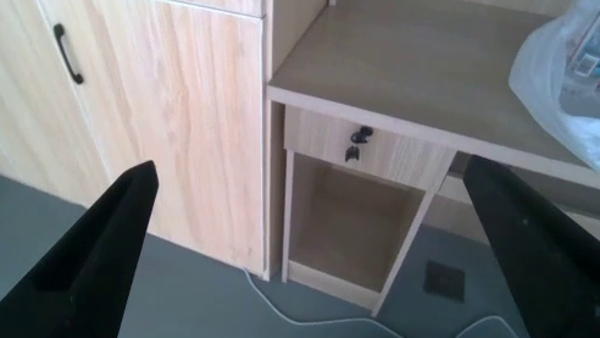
Q1. Which of the bag at (595,90) and the spot at pixel (479,280) is at the greater distance from the camera?
A1. the spot at pixel (479,280)

Q2. quick check: the spot at pixel (7,59) or the spot at pixel (389,82) closer to cam?
A2. the spot at pixel (389,82)

Q3. does the spot at pixel (322,287) exceed 200 centimetres in distance from the camera
Answer yes or no.
A3. no

Q4. distance camera the spot at pixel (240,232)
A4. approx. 85.2 centimetres

Q5. Please tell me the depth of the spot at pixel (340,312) as seen from the camera.
A5. approx. 95.7 centimetres

